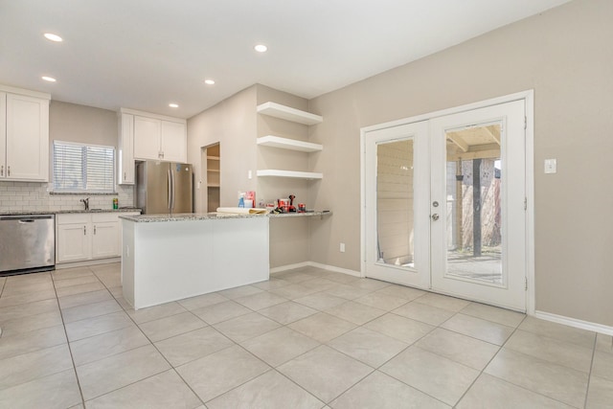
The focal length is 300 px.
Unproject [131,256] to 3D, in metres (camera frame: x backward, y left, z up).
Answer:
(-3.04, 1.77, -0.52)

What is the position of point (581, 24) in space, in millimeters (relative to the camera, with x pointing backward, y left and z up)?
(-2498, -2285, 1494)

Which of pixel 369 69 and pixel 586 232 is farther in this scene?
pixel 369 69

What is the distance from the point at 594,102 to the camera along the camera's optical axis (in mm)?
2441

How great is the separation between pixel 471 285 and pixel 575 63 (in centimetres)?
220

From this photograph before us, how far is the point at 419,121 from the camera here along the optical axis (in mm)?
3559

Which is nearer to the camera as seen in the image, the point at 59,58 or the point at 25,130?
the point at 59,58

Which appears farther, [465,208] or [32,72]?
[32,72]

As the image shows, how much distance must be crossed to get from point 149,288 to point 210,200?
11.0ft

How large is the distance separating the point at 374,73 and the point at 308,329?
3243mm

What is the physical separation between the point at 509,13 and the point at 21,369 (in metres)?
4.63

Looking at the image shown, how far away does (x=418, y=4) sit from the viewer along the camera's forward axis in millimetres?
2598

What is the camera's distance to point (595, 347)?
217 centimetres

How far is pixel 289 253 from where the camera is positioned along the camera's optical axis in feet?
15.3

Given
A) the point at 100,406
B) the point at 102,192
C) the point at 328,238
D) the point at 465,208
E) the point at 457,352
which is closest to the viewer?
the point at 100,406

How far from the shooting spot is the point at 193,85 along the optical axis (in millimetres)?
4379

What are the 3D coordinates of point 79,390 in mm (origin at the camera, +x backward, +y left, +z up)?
(-1689, 1271, -1043)

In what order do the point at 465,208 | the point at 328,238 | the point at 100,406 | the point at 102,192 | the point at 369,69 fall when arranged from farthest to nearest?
the point at 102,192
the point at 328,238
the point at 369,69
the point at 465,208
the point at 100,406

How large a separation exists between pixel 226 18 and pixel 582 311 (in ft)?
13.2

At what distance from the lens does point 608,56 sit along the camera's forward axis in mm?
2385

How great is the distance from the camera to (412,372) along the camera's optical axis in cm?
187

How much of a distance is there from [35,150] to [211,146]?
8.43ft

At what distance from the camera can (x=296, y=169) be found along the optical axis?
4754 mm
